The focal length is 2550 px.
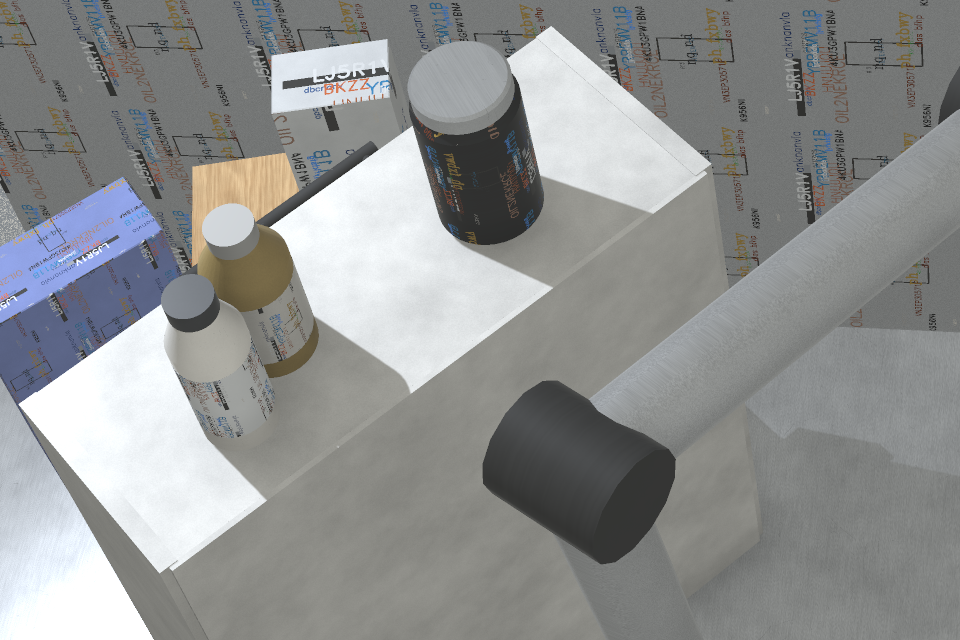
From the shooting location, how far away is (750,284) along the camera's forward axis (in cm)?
123.1

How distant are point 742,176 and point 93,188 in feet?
2.154

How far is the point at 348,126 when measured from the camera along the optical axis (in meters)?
2.004

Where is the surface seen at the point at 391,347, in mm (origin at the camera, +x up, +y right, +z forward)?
(-16, -52, 1506)

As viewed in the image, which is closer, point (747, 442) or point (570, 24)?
point (747, 442)

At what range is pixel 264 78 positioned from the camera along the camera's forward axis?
7.705 feet

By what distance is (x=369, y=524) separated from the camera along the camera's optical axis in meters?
1.545

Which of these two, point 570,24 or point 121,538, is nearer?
point 121,538

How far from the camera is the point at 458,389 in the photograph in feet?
4.969

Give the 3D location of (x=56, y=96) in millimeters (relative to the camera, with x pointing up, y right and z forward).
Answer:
(213, -403, 2426)

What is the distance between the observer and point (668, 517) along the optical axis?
1.790 meters

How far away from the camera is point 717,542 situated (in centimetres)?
186.5

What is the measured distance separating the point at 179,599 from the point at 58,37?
0.996 metres

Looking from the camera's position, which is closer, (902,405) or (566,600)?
(566,600)

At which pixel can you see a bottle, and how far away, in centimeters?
[259, 286], 143.9 centimeters

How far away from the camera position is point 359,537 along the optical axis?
1547 millimetres

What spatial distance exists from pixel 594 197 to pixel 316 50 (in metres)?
0.531

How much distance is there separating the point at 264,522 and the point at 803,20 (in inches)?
34.46
